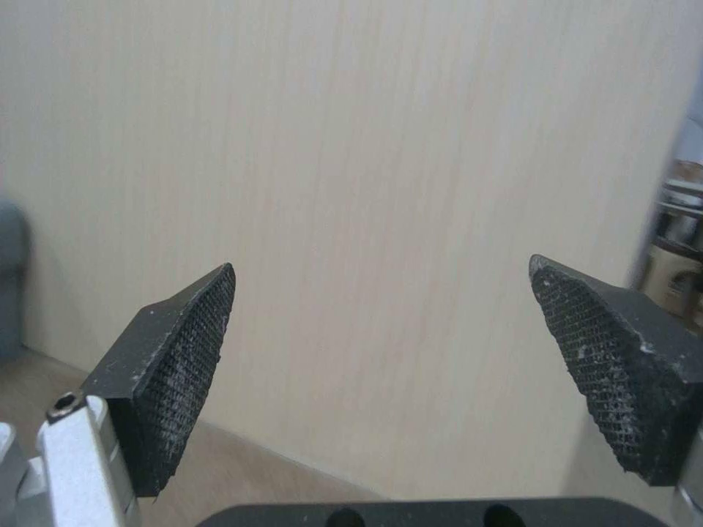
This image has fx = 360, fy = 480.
Pixel (x=331, y=359) appears at a camera distance of 64.3 centimetres.
The distance from the camera to pixel (x=258, y=408) is 71.1 centimetres.
Relative to the camera, pixel (x=220, y=141) sits at a depth of 61.1 centimetres.
The range from the camera to pixel (x=481, y=375) is 57.7 centimetres.
Pixel (x=368, y=268) appears at a camera distance of 58.8 centimetres.
